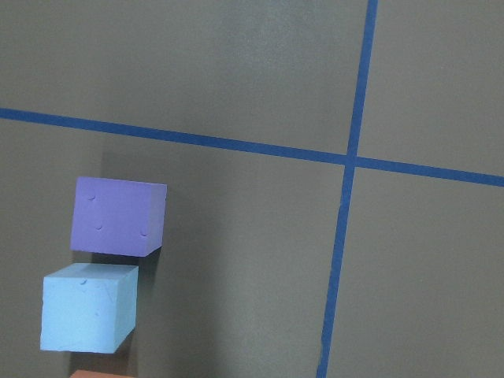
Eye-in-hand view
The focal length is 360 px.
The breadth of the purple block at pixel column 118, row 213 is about 78 mm.
